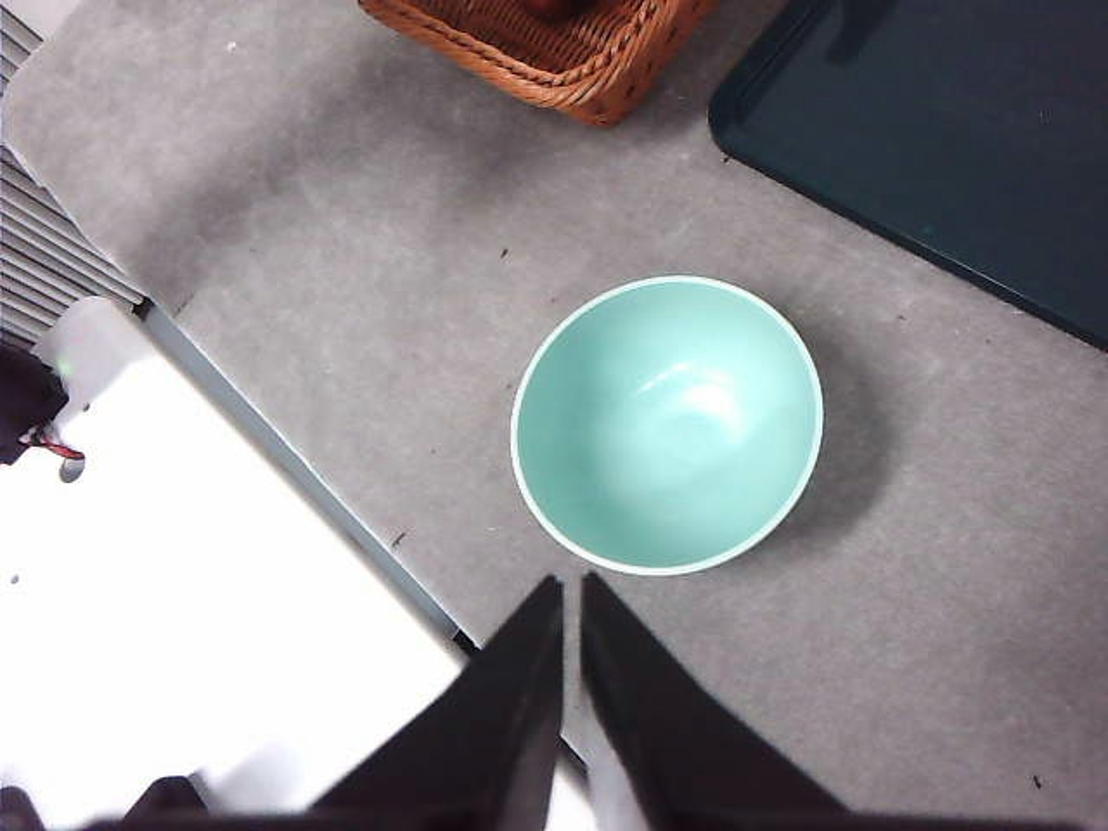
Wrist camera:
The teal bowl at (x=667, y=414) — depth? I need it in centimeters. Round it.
Approximately 35 cm.
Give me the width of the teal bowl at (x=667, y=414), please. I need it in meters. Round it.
Looks like 0.13 m.
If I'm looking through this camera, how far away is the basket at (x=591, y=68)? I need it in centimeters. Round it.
Approximately 36 cm.
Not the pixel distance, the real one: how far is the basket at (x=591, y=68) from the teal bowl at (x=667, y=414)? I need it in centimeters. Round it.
It comes to 16 cm.
